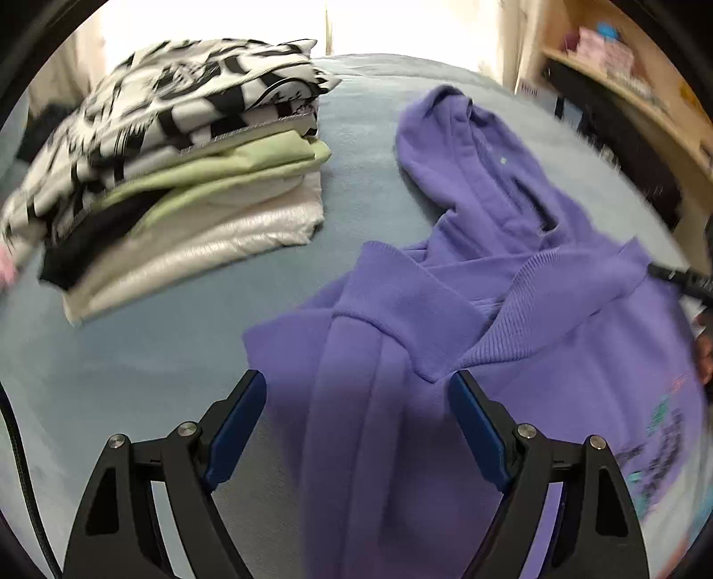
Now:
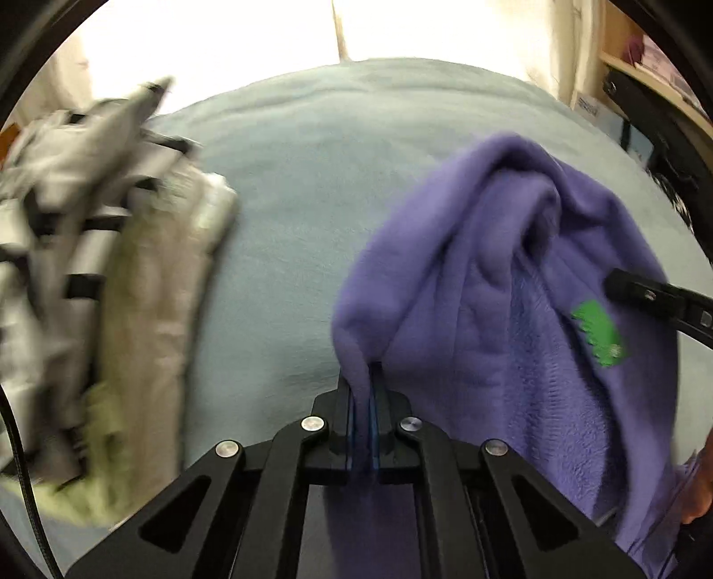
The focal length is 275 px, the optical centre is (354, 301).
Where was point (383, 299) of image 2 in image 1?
[420, 119]
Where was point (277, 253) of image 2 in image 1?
[355, 128]
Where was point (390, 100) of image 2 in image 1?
[383, 81]
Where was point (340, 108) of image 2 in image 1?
[354, 83]
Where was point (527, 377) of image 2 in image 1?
[476, 148]
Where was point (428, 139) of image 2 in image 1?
[413, 98]
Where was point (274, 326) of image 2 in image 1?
[366, 145]
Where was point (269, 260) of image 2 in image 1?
[352, 129]
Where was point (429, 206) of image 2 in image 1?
[430, 98]
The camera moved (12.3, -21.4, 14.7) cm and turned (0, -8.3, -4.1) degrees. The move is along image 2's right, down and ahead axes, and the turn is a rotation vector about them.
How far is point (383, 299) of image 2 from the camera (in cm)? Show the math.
Match in image 1: (420, 119)
Lens distortion: too large to triangulate
Depth ~ 11.3 cm
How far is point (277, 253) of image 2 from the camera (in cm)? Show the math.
Match in image 1: (355, 128)
Lens distortion: too large to triangulate
Depth ~ 19.0 cm
